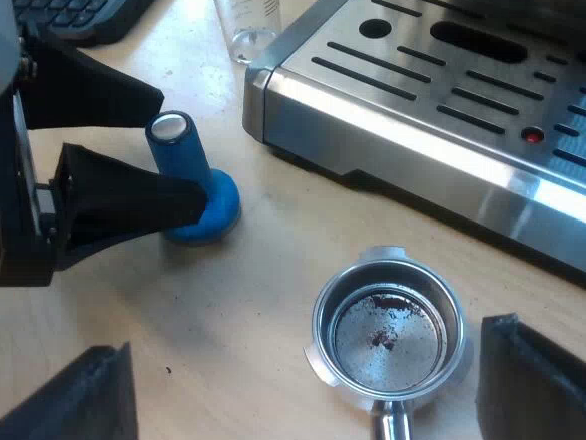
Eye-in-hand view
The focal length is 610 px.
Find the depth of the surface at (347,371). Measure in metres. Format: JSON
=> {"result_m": 0.249}
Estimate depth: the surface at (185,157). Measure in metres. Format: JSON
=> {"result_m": 0.313}
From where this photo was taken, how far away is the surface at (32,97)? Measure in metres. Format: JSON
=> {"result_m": 0.312}
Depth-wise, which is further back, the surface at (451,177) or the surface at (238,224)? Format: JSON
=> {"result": "surface at (238,224)"}
